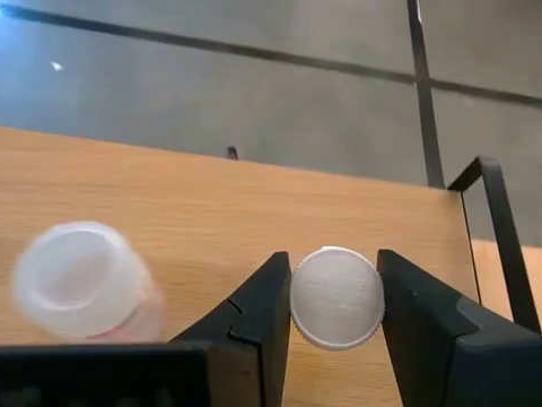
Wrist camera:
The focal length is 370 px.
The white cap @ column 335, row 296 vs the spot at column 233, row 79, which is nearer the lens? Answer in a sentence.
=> Of the white cap @ column 335, row 296 and the spot at column 233, row 79, the shallower in depth is the white cap @ column 335, row 296.
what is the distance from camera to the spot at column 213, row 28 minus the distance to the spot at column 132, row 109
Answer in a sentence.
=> Along the viewing axis, the spot at column 213, row 28 lies beyond the spot at column 132, row 109 by 0.31 meters.
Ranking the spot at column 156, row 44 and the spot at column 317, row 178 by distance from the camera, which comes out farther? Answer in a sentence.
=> Of the pair the spot at column 156, row 44 and the spot at column 317, row 178, the one farther out is the spot at column 156, row 44.
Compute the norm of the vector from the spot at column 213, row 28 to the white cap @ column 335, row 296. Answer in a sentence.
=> From the spot at column 213, row 28 to the white cap @ column 335, row 296 it is 1.79 meters.
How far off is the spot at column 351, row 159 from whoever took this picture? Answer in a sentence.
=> The camera is separated from the spot at column 351, row 159 by 1.38 meters.
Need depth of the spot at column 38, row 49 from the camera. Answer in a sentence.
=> The photo places the spot at column 38, row 49 at a depth of 1.44 meters.
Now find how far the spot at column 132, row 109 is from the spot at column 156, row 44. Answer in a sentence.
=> From the spot at column 156, row 44 to the spot at column 132, row 109 it is 0.35 meters.
